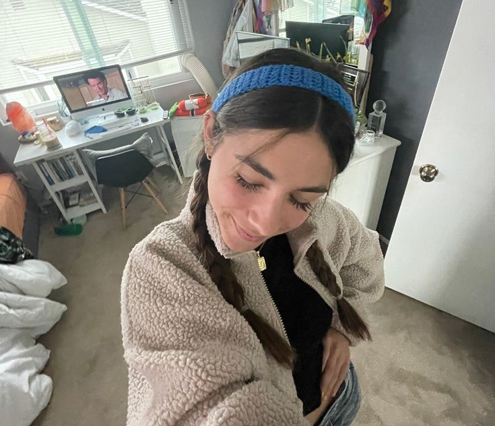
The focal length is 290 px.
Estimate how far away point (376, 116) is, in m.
1.458
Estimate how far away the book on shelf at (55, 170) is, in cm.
232.0
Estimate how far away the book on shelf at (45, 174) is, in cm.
228.7
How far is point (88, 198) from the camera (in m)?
2.564
